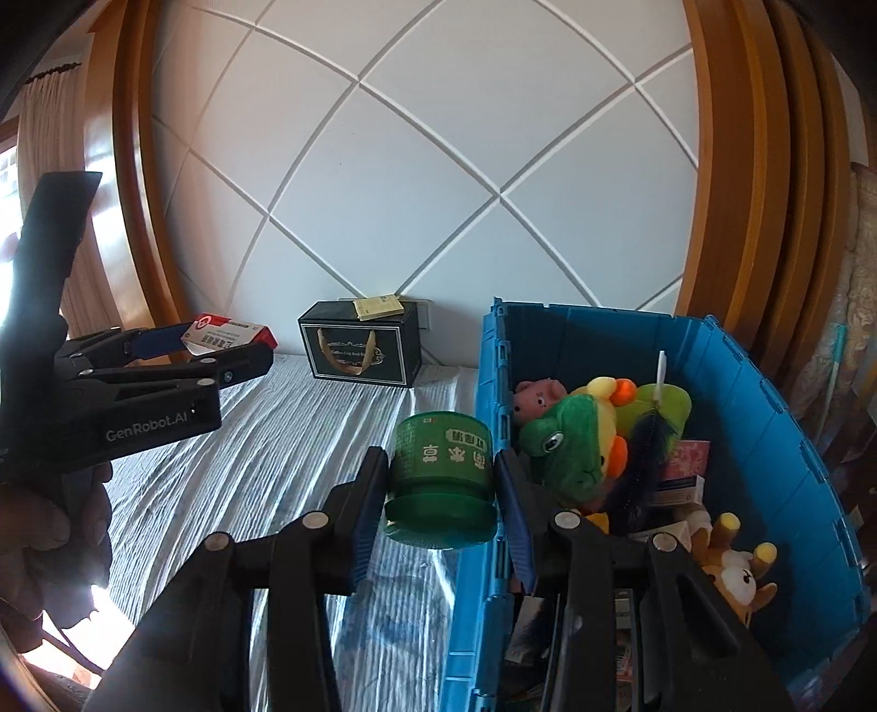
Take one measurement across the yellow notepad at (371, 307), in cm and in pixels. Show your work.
Physical size ≈ 10.7 cm
Edge pixels: (355, 311), (400, 302)
Apparent size = √((400 − 355)² + (311 − 302)²) = 46 px
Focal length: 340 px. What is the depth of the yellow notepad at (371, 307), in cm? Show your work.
Depth = focal length × physical size ÷ apparent size = 340 × 10.7 ÷ 46 = 79.1 cm
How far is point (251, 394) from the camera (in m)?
0.838
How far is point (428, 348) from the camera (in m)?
0.902
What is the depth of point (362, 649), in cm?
34.7
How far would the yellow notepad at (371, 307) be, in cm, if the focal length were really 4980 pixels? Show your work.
Depth = focal length × physical size ÷ apparent size = 4980 × 10.7 ÷ 46 = 1158.4 cm
